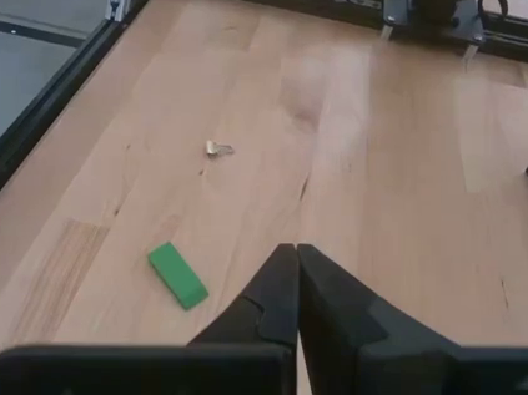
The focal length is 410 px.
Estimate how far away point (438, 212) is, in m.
0.347
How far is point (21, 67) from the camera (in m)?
1.575
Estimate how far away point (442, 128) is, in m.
0.412
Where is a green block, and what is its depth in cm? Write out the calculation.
Position in the image: (176, 276)
Opposite edges: (156, 248), (199, 303)
Size in the image = √((199 - 156)² + (303 - 248)²) = 70 px
True size ≈ 5.1 cm
Distance = focal length · true size / size in the image = 410 · 5.1 / 70 = 29.9 cm
